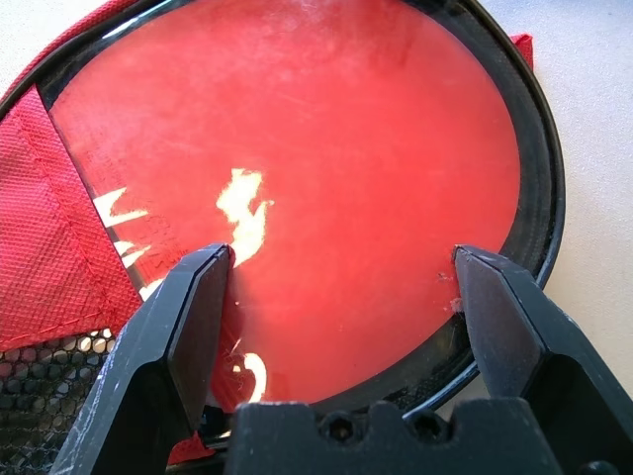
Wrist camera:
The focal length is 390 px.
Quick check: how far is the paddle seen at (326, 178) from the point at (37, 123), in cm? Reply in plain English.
They're about 9.7 centimeters apart.
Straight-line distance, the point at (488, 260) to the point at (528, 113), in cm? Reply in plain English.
That's roughly 8.1 centimeters.
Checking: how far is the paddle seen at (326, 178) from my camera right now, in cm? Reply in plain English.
It's 13.6 centimeters away.
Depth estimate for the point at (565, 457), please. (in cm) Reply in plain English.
Estimated at 7.1 centimeters.
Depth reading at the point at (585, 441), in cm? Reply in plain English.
The camera is 6.7 centimeters from the point at (585, 441).
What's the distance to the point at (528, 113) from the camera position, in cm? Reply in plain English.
14.9 centimeters, roughly.
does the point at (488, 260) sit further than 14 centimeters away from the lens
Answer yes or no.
No.
